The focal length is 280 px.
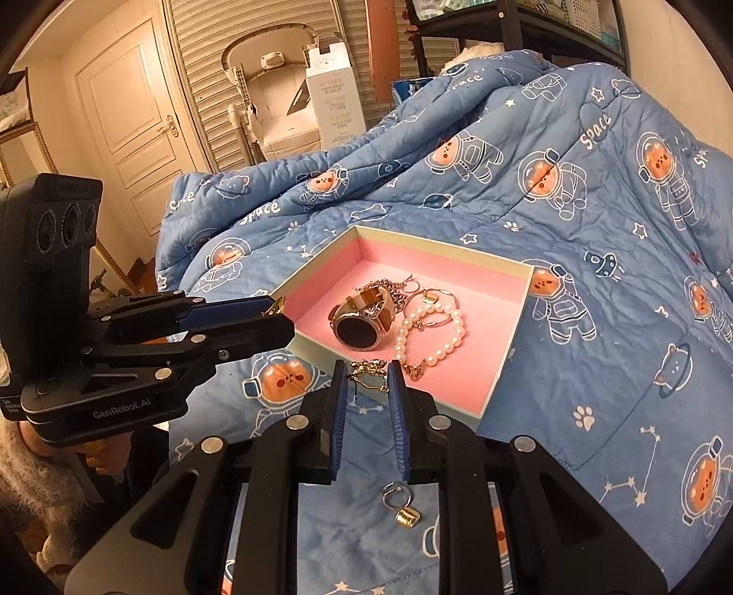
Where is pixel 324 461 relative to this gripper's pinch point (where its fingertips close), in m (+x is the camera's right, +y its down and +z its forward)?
(-0.013, 0.010, -0.061)

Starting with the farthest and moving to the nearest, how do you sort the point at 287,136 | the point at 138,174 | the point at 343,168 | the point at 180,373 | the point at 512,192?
the point at 138,174, the point at 287,136, the point at 343,168, the point at 512,192, the point at 180,373

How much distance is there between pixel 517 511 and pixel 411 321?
0.685 ft

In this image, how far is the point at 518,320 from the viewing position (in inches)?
6.94

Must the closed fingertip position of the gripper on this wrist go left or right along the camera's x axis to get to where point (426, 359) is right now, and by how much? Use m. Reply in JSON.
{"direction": "right", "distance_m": 0.048}

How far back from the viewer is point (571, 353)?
0.194 m

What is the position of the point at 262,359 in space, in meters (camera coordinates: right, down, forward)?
(-0.098, 0.061, 0.250)

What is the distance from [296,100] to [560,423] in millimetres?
821

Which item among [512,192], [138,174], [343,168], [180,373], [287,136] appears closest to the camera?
[180,373]

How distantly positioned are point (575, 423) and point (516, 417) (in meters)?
0.052

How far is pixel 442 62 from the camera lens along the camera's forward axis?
127.7 cm

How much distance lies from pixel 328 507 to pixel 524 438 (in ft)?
0.485

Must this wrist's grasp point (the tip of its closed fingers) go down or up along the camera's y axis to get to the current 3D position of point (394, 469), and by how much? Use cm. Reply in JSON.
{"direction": "down", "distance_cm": 8.1}

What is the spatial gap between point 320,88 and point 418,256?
54.4cm

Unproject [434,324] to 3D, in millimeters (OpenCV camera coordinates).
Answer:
(62, 26, 249)

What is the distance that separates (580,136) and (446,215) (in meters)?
0.239

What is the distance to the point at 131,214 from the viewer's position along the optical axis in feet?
5.569

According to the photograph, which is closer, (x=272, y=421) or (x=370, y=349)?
(x=272, y=421)

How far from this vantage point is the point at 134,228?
1.785 meters

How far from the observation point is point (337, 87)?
538mm

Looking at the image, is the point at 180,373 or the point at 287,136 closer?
the point at 180,373

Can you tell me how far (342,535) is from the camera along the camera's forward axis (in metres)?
0.133

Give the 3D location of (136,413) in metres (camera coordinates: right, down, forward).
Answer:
(-0.081, 0.042, 0.068)

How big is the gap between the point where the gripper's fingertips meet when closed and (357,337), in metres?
0.107

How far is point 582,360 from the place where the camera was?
186 millimetres

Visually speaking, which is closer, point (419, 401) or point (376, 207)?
point (419, 401)

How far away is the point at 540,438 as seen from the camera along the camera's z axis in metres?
0.155
